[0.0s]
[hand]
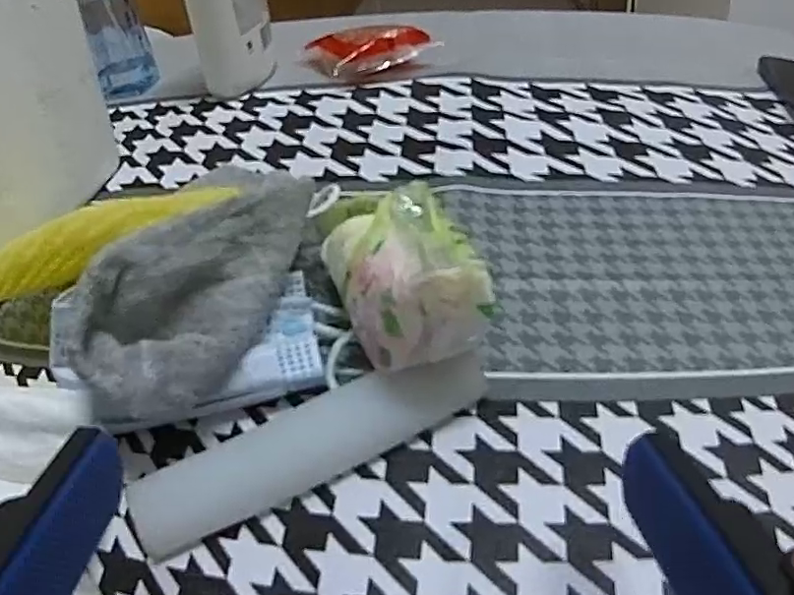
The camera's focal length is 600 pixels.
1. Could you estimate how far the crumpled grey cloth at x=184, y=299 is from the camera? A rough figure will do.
Roughly 7 inches from the viewpoint.
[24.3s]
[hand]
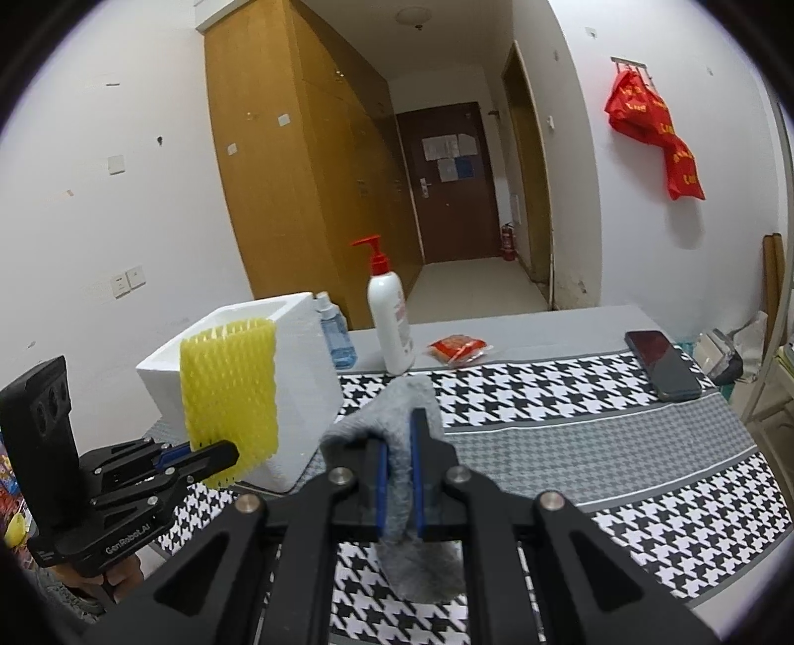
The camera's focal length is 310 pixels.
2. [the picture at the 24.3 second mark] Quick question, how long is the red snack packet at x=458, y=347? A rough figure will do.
Around 3 inches long.
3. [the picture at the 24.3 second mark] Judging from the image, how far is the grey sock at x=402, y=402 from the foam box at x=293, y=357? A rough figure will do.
Looks like 9 inches.
